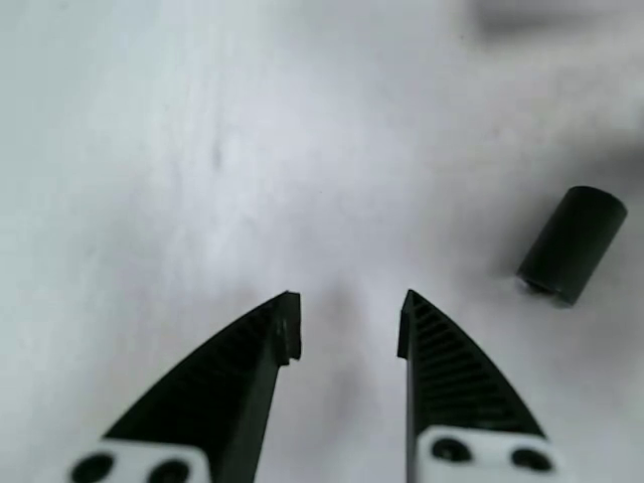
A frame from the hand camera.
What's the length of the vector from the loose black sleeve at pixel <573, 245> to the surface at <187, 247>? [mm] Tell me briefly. roughly 133 millimetres
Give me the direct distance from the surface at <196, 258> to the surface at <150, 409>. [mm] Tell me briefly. I get 95 millimetres.
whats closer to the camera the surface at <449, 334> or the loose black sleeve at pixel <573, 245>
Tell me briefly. The surface at <449, 334>.
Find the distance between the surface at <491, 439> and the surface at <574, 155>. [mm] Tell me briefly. Best guess: 116 millimetres.
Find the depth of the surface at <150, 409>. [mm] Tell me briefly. Depth: 84 millimetres.
